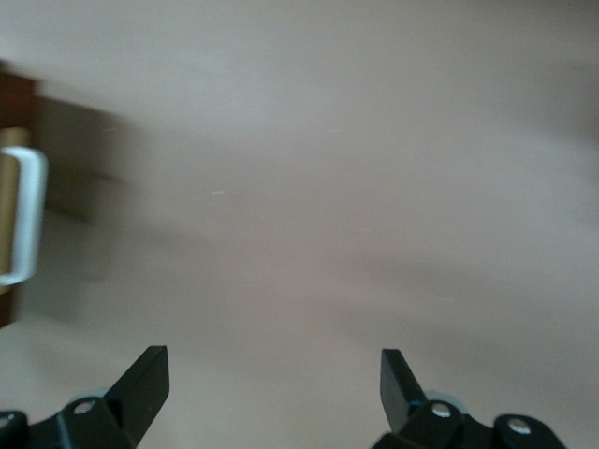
**Question:** Depth estimate for the point at (x=311, y=170), please.
**Answer:** 0.511 metres

**Question:** Please report the distance between the lens and the point at (x=535, y=308).
**Answer:** 0.504 metres

**Question:** Which one is farther, camera-wise: the point at (x=445, y=270) or the point at (x=47, y=290)?
**Answer:** the point at (x=47, y=290)

**Question:** From the camera, how far is the point at (x=557, y=262)?
**Answer:** 0.490 metres

**Question:** So how far away from us is the point at (x=292, y=273) in this picture?
**Answer:** 0.542 metres

